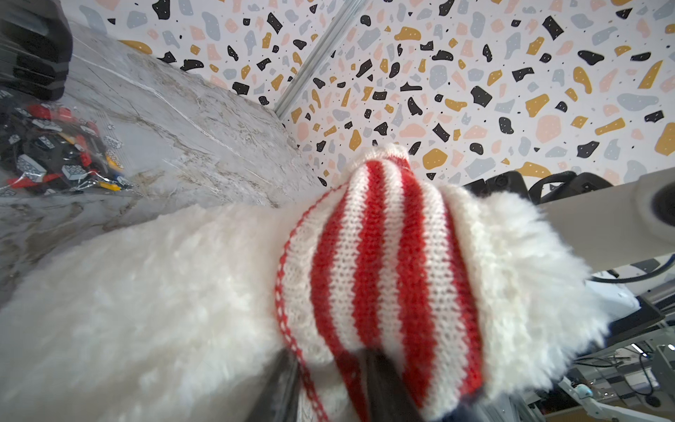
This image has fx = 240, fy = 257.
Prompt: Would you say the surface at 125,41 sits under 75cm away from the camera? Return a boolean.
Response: true

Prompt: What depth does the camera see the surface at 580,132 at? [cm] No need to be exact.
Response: 57cm

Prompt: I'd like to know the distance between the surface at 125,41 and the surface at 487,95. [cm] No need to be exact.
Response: 86cm

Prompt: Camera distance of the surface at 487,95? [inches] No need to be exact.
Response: 25in

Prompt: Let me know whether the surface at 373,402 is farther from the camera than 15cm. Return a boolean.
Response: false

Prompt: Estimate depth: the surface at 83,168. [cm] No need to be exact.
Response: 25cm

